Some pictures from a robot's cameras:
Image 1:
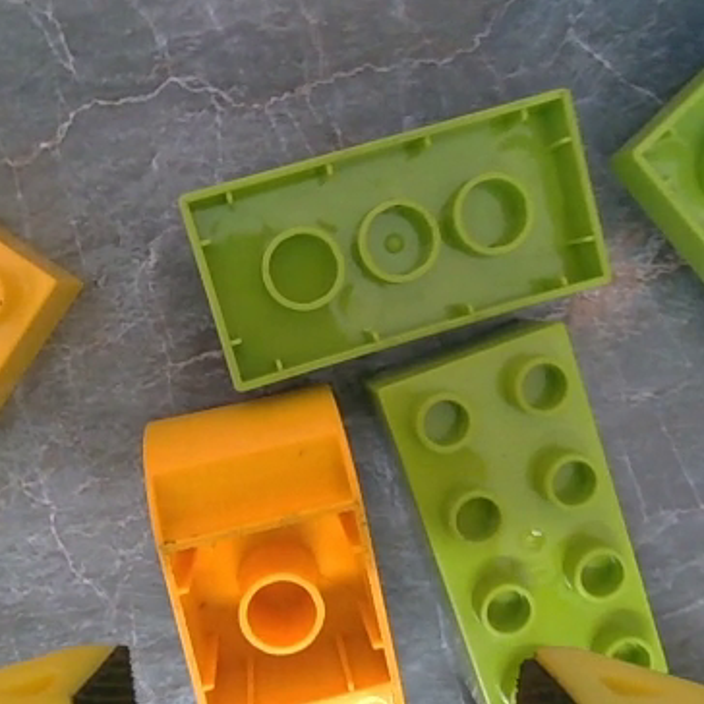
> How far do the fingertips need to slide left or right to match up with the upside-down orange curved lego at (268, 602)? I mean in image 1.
0.009 metres left
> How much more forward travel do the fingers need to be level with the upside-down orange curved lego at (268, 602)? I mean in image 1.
0.026 metres
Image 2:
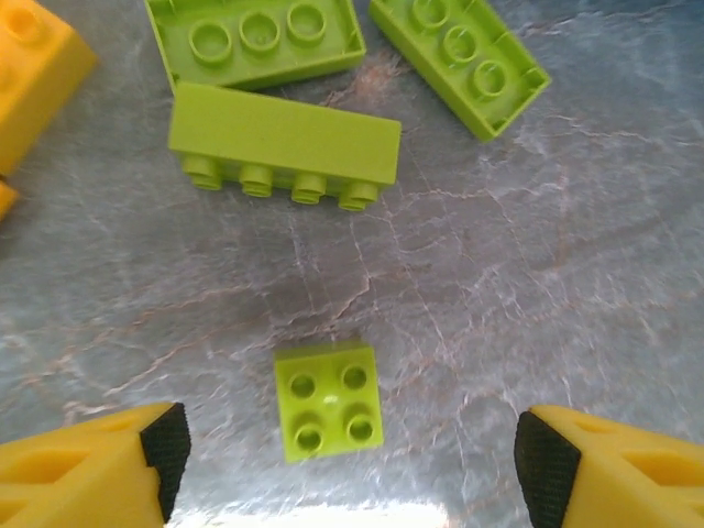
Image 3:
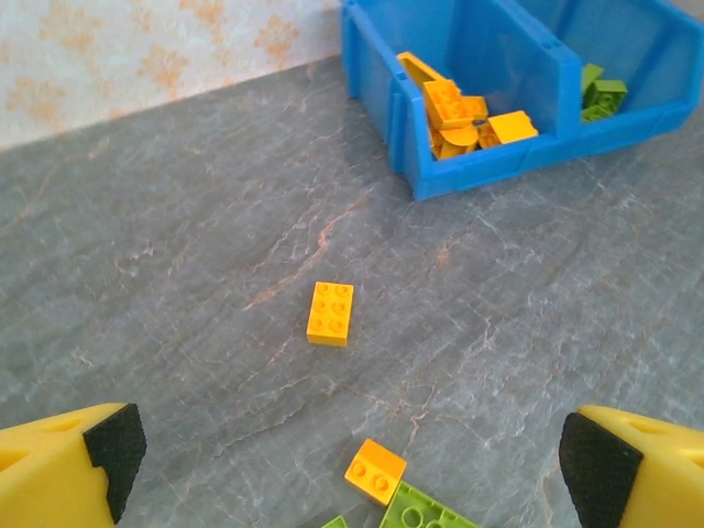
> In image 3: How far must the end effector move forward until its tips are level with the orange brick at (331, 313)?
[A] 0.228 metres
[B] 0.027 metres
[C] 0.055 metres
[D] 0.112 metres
[A]
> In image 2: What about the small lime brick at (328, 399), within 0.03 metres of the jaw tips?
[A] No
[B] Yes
[A]
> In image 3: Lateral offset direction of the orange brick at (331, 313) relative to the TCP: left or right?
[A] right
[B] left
[B]
